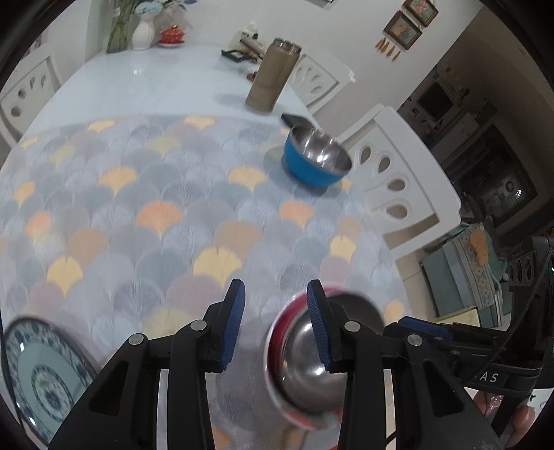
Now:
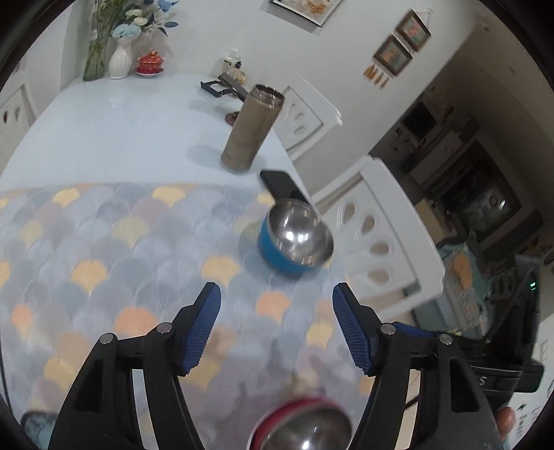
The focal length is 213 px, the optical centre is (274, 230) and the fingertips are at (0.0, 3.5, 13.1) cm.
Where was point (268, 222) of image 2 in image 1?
[292, 134]
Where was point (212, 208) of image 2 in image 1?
[239, 133]
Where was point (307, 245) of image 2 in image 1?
[327, 163]
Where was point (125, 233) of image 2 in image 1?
[158, 146]
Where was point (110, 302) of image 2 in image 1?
[135, 199]
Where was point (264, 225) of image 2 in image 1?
[287, 139]
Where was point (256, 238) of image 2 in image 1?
[279, 158]
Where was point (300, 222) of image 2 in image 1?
[320, 143]
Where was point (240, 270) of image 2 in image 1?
[265, 179]
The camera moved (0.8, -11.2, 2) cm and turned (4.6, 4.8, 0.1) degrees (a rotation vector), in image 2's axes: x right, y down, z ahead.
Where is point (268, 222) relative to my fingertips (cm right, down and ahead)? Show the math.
Match in image 1: (292, 134)
Lens distortion: too large to triangulate
Depth ≈ 29.4 cm
Right of the camera = (x - centre x) · depth / focal length = (268 - 274) · 29.4 / 213 = -0.8 cm
Down from the camera = (y - centre y) · depth / focal length = (222 - 230) · 29.4 / 213 = -1.1 cm
From the fingertips = (right, down, depth) - fingertips = (-0.8, -1.1, 29.4) - (0.0, 3.5, 13.1) = (-0.8, -4.6, 16.3) cm
Would closing now pinch that exact spot? no
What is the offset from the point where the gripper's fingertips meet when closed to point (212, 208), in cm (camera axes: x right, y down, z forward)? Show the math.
Match in image 1: (239, 133)
Lens distortion: too large to triangulate
Depth ≈ 34.0 cm
Right of the camera ≈ -10.3 cm
Down from the camera ≈ -3.6 cm
From the fingertips = (right, down, depth) - fingertips = (-10.3, -3.6, 34.0) - (0.0, 3.5, 13.1) = (-10.3, -7.1, 20.9) cm
Would closing now pinch that exact spot? no
